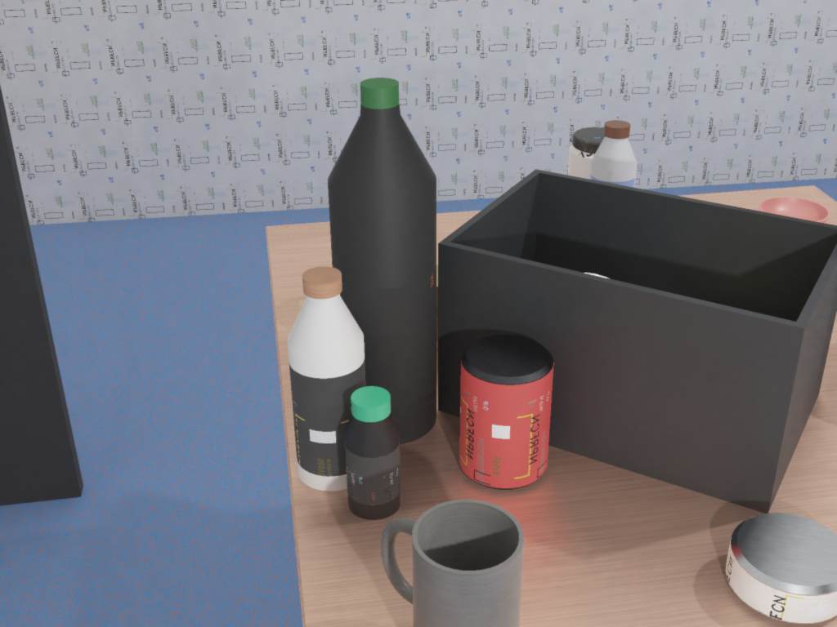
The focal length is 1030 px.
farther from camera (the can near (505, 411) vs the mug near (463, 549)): can
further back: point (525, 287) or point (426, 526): point (525, 287)
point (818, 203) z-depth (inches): 51.8
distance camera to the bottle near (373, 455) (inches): 31.0
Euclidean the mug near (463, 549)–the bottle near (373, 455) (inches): 4.8
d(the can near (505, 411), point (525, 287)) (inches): 4.2
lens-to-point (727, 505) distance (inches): 32.6
